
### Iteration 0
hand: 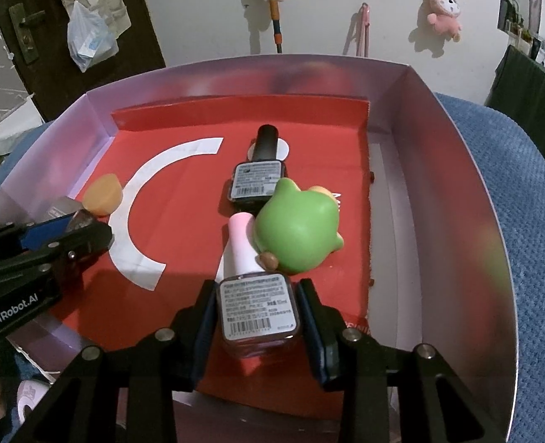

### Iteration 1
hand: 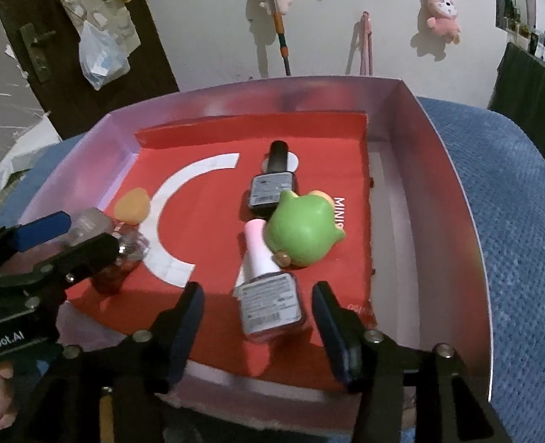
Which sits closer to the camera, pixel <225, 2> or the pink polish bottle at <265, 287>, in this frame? The pink polish bottle at <265, 287>.
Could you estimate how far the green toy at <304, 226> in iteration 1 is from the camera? Roughly 138 mm.
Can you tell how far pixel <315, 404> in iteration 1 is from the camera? Roughly 105 mm.
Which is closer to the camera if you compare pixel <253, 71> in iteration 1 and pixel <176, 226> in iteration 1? Pixel <176, 226> in iteration 1.
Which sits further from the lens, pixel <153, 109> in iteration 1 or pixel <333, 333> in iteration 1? Pixel <153, 109> in iteration 1.
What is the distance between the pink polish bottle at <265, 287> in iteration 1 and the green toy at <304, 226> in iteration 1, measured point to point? Roughly 39 mm.
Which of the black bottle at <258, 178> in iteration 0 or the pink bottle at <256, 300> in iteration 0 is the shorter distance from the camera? The pink bottle.
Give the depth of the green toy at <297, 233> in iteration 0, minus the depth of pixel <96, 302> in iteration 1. -45 mm.
